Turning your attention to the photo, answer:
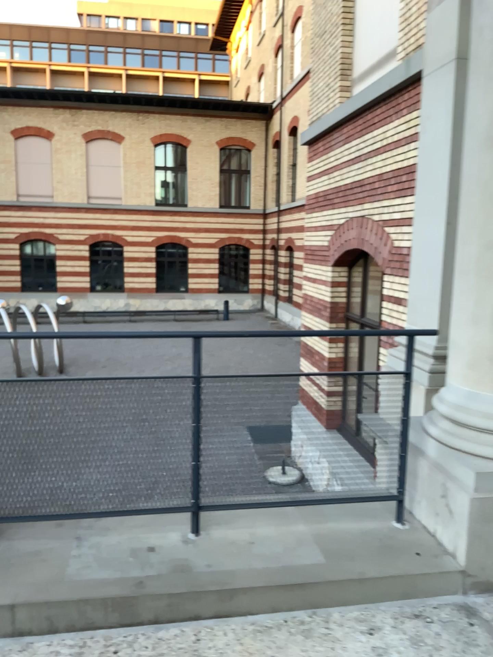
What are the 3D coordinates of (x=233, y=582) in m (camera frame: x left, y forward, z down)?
(0.05, 2.37, 1.12)

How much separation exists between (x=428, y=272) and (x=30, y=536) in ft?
11.3

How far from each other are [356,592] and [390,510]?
62cm

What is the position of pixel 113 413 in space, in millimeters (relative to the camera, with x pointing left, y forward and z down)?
(620, 2584, 430)

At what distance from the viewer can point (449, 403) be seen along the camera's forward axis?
2744 millimetres

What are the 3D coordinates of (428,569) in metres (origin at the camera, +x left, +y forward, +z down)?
(-0.82, 2.48, 1.11)

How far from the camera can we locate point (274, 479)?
2756 millimetres

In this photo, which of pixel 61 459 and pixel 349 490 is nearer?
pixel 61 459

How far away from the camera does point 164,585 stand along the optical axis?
232 cm

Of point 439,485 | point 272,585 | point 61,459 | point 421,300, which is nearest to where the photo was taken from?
point 272,585

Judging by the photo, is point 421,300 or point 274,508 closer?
point 274,508

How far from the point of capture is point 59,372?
98.6 inches

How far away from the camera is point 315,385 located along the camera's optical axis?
272cm

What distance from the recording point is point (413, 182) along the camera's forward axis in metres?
4.73

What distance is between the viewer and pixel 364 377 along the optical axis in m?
2.76

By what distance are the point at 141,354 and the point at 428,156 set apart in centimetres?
313

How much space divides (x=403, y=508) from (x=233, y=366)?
3.95ft

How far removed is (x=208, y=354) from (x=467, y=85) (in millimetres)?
1789

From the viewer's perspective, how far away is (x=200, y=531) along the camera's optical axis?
2.73m

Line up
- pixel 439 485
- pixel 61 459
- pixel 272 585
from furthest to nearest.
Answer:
1. pixel 439 485
2. pixel 61 459
3. pixel 272 585

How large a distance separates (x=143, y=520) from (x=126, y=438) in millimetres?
504

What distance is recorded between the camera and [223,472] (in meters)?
2.73

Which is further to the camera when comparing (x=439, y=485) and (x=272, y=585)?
(x=439, y=485)
